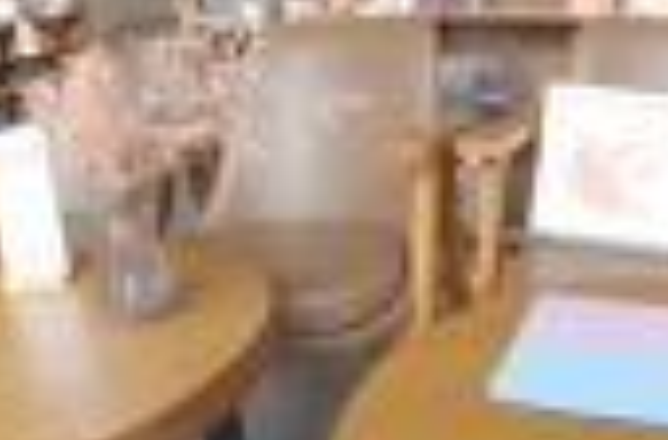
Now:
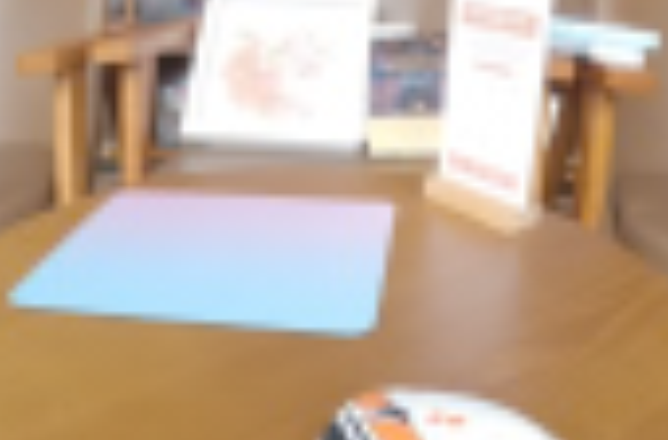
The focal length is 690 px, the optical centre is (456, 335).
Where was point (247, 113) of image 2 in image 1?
[590, 212]
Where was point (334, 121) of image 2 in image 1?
out of view
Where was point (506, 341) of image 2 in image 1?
out of view
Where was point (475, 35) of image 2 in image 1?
out of view
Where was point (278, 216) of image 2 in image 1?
out of view
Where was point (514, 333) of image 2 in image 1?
out of view
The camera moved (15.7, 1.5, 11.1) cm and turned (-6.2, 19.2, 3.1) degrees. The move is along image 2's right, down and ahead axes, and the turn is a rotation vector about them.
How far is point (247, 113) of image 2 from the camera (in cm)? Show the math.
Match in image 1: (590, 212)
Lens distortion: too large to triangulate
Depth ≈ 101.3 cm
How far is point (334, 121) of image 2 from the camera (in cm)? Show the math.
Match in image 1: out of view, so can't triangulate
Depth ≈ 103.2 cm
